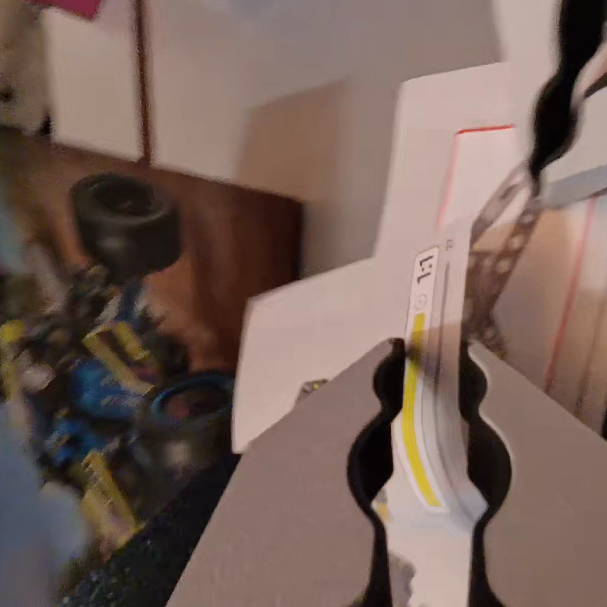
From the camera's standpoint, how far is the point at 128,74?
433mm

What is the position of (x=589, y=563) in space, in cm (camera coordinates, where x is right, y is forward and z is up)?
(3.8, 6.4, -3.5)

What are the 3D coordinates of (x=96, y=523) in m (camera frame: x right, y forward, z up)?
(-0.073, 0.220, -0.085)

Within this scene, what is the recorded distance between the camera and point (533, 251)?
0.17 metres

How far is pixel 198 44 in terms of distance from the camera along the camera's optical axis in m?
0.36

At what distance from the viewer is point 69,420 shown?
0.22 meters

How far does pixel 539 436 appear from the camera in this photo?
0.09 m

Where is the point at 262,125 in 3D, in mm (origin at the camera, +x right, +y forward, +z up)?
(-13, 304, 79)

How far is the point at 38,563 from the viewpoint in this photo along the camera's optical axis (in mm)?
210

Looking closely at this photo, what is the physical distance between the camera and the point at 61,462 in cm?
21.4

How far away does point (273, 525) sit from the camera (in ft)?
0.27

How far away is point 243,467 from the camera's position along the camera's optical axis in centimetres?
9.4
